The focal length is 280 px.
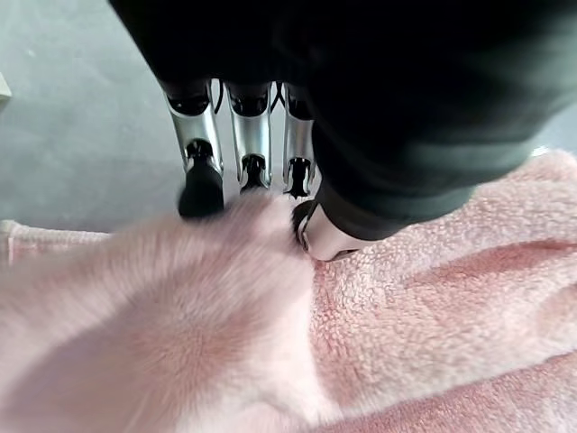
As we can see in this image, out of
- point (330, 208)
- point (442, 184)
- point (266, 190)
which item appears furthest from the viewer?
point (266, 190)

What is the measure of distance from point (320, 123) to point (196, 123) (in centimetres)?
8.2

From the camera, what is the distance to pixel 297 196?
11.9 centimetres

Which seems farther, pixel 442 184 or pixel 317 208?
pixel 317 208

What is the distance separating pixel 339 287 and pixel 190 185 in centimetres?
6.9

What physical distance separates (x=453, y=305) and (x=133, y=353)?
12.0cm

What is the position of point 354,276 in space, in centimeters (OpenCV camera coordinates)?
(2.0, 1.5, 9.4)

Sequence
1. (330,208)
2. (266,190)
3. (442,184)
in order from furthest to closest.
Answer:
(266,190)
(330,208)
(442,184)

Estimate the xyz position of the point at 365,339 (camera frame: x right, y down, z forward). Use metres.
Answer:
(0.023, 0.035, 0.092)

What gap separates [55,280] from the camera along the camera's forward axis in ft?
0.373

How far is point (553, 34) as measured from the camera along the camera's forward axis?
1.50 inches

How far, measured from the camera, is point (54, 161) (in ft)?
0.452

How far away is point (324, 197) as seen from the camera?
86mm

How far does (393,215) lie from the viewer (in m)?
0.074

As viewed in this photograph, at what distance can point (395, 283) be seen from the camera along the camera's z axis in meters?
0.094

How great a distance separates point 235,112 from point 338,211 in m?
0.081

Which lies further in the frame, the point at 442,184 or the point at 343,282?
the point at 343,282

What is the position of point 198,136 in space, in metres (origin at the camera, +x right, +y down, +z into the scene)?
(-0.043, -0.043, 0.127)

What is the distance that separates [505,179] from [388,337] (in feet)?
0.211

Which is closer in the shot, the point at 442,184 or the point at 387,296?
the point at 442,184

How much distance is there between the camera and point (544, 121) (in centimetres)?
5.4

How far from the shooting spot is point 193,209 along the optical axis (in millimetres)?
108
